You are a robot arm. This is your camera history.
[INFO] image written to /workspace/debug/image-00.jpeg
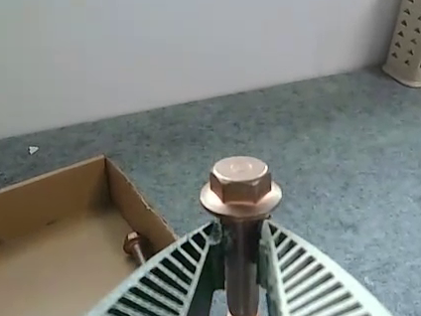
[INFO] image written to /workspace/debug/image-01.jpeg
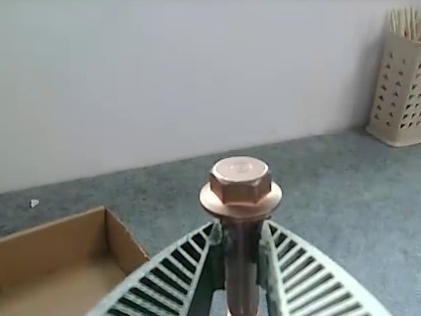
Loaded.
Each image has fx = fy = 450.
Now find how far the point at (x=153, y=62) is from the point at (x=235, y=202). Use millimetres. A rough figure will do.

405

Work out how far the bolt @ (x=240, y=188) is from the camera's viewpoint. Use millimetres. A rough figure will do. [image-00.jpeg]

114

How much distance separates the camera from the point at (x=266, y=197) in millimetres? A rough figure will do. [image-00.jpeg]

118

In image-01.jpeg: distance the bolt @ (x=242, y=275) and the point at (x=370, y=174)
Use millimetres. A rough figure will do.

509

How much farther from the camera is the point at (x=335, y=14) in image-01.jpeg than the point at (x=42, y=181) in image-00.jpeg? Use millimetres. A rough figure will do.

211

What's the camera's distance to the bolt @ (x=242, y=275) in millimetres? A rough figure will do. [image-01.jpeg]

127

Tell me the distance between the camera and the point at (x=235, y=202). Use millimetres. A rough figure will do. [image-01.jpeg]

117

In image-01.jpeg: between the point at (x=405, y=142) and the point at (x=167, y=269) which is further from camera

point at (x=405, y=142)

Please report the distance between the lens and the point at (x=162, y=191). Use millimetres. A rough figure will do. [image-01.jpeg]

522

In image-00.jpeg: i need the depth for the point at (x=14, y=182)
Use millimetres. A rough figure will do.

428

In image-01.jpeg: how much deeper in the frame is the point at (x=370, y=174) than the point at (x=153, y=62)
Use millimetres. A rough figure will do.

92

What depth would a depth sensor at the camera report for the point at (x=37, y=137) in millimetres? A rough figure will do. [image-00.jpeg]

482

